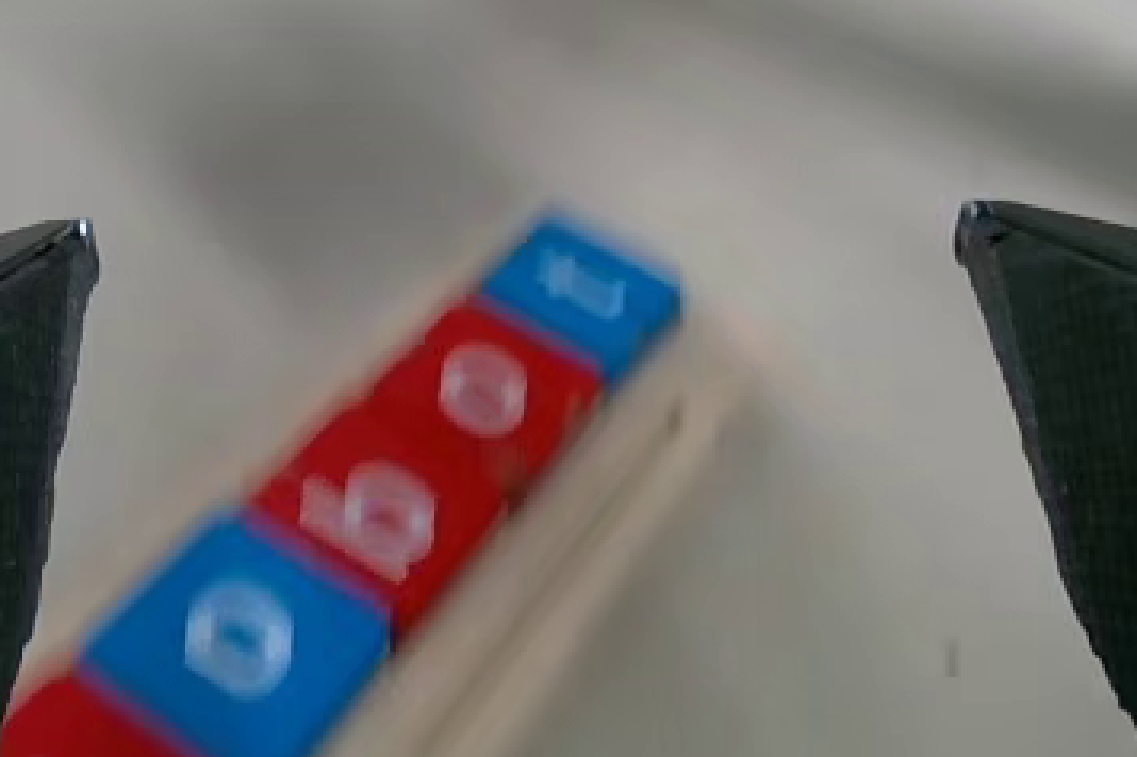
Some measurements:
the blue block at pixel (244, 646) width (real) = 31 millimetres
